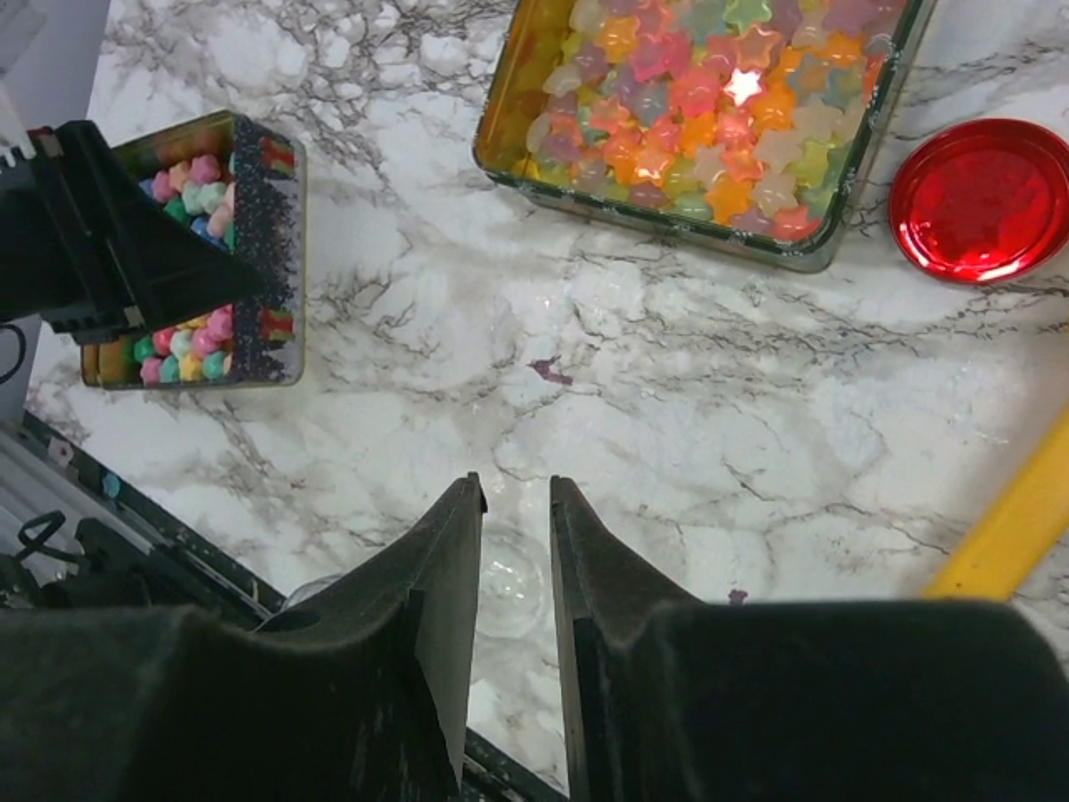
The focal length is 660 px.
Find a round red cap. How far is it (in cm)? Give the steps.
Location: (977, 208)
Edge pixels: (978, 121), (978, 283)
Size in the image = 283 - 121 = 162 px
Physical size ≈ 6.4 cm
Distance = focal length * physical size / size in the image = 660 * 6.4 / 162 = 26.1 cm
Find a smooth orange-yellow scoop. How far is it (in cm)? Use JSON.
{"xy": [1026, 522], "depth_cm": 22.7}
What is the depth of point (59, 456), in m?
0.594
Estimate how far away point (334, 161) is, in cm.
43.3
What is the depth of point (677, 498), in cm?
32.0
